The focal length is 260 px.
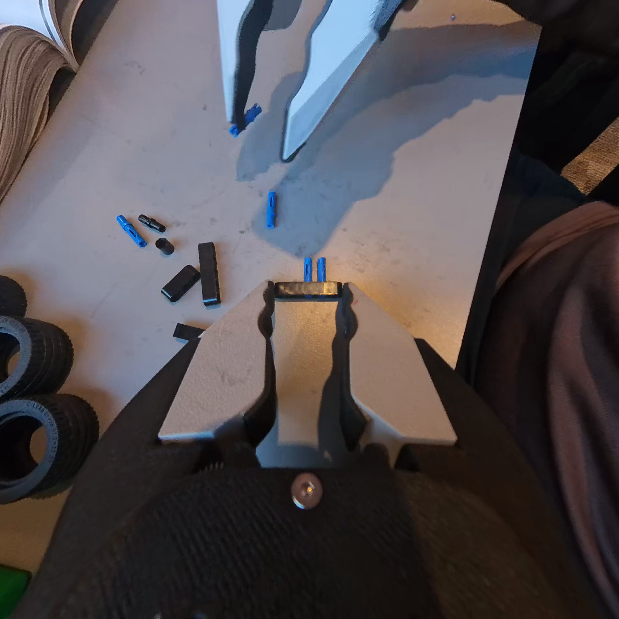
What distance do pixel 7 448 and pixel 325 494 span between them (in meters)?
0.167

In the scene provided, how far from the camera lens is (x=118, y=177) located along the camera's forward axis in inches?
6.79

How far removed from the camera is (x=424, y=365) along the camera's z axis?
8.2 cm

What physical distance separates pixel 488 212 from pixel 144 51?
27.8 centimetres

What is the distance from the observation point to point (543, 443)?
16.2 centimetres

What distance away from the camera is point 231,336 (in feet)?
0.307

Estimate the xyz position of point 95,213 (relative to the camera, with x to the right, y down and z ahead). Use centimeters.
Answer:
(-13.7, -6.1, 16.6)

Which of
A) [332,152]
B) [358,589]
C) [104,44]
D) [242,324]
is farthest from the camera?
[104,44]

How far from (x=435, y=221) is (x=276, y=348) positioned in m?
0.128

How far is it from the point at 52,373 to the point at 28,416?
0.022m

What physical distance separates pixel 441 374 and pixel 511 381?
0.500ft

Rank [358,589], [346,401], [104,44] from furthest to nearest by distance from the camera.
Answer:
[104,44]
[346,401]
[358,589]

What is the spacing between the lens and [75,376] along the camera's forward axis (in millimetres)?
142

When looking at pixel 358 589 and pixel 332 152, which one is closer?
pixel 358 589

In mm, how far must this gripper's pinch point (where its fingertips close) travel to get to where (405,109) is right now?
150

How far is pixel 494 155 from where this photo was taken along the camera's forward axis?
0.177 metres

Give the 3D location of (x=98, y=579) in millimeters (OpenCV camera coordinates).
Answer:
(-32, 41, 40)

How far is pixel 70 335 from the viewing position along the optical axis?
0.148 metres

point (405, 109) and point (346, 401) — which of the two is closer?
point (346, 401)

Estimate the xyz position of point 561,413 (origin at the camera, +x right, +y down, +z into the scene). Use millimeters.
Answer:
(148, 61, 153)

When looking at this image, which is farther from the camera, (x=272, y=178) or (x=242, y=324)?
(x=272, y=178)

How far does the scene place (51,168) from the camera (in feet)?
0.569

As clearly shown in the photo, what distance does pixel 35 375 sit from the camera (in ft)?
0.411

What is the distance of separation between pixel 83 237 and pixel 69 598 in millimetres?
185

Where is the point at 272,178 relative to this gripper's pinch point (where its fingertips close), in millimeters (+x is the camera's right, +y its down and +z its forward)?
(-24, -72, 21)

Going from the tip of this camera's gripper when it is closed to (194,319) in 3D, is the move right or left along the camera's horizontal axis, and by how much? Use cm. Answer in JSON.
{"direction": "left", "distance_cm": 6.6}

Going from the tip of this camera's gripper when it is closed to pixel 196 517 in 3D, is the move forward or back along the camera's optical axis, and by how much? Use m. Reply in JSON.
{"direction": "back", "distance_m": 0.106}
